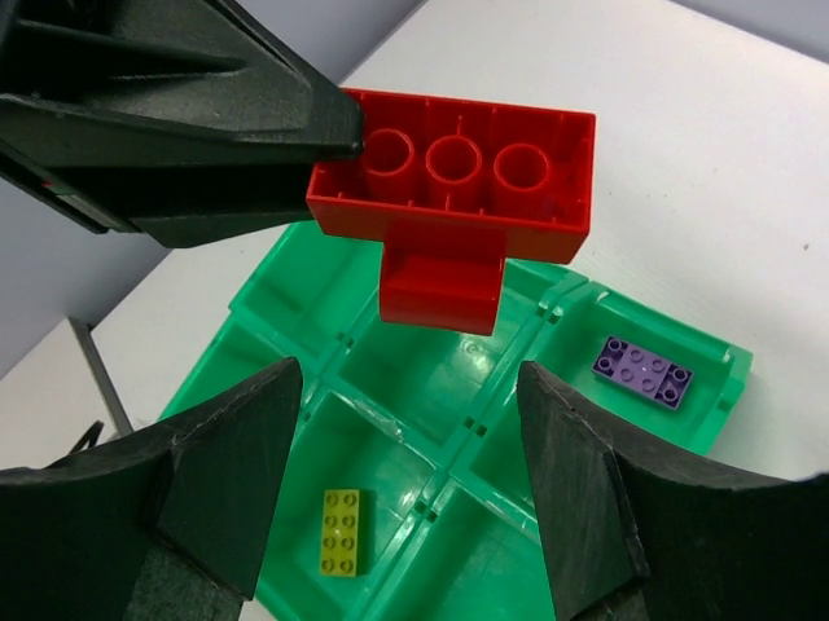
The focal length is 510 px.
Q1. Exceeds 1.3 centimetres in width: the purple lego at x=635, y=368?
A1. yes

Q2. Give the 3D distance separating the yellow-green brick at x=341, y=503 and the purple lego at x=635, y=368. Measure in cm. Roughly is fine. Tell me briefly.
A2. Just about 25 centimetres.

Q3. What distance is the red lego at x=464, y=186 from the camera at? Measure in cm. Roughly is fine. Tell me briefly.
A3. 12 centimetres.

